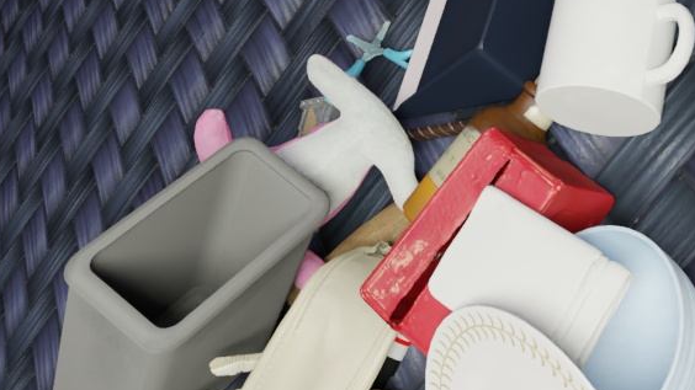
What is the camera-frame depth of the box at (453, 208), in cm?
80.0
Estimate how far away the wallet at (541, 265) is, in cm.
70.5
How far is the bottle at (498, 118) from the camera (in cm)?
88.3
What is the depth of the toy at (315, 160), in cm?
100.4
